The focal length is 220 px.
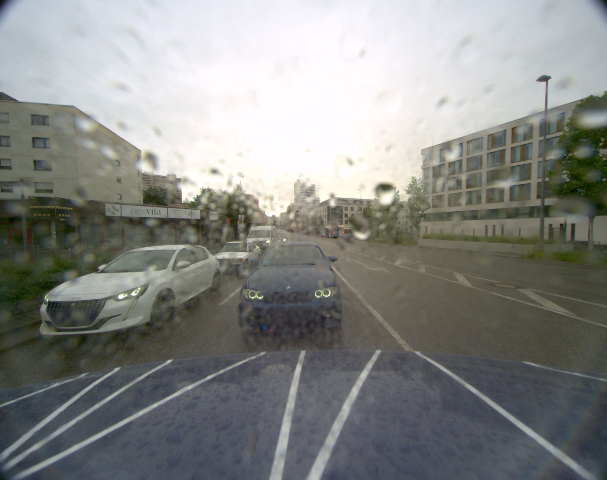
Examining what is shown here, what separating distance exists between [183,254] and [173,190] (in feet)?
264

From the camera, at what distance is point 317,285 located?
3.76 metres

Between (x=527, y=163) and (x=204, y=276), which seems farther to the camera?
(x=527, y=163)

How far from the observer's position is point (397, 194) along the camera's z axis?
1164 inches

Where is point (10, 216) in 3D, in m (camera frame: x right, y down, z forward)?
(-17.83, -1.41, 13.58)

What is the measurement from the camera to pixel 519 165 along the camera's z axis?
123 feet

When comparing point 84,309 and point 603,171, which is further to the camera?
point 603,171

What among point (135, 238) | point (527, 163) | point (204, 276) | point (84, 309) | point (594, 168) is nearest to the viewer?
point (84, 309)

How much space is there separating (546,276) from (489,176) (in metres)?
43.9

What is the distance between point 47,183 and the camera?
27.6 m

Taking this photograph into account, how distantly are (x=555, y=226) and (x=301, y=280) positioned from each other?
164ft

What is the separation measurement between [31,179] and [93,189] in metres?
5.56

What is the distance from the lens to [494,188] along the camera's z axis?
132 feet

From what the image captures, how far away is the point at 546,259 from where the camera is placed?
38.9 feet

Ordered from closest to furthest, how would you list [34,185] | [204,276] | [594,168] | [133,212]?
[204,276] < [594,168] < [133,212] < [34,185]

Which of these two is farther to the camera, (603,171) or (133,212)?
(133,212)

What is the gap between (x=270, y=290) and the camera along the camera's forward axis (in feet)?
11.8

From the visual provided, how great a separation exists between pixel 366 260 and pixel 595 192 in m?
10.8

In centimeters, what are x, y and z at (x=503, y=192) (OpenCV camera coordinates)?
(3547, -836, 3919)

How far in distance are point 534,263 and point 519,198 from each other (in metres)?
37.3

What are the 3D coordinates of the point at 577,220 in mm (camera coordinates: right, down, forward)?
(40752, -2896, 32921)

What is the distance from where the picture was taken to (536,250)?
1287 cm

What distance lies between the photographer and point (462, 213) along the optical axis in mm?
44914
